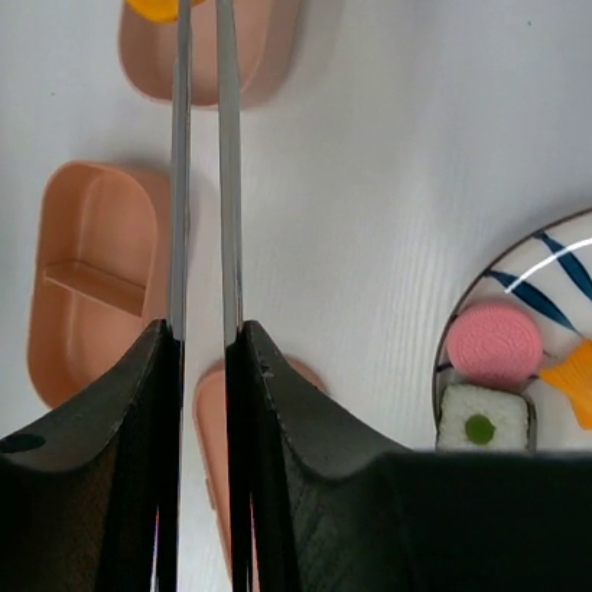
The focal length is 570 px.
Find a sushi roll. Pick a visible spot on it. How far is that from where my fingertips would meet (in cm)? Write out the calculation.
Where the fingertips would meet: at (205, 327), depth ≈ 14.9 cm
Sushi roll: at (484, 419), depth ≈ 27.3 cm
Ahead = object depth − fingertip depth = 27.3 − 14.9 = 12.4 cm
Right of the fingertips ≈ 13.3 cm
Down from the fingertips ≈ 6.2 cm
Distance = √(ahead² + right² + down²) = √(12.4² + 13.3² + 6.2²) = 19.2 cm
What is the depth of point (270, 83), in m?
0.326
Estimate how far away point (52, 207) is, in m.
0.401
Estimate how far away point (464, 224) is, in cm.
29.9
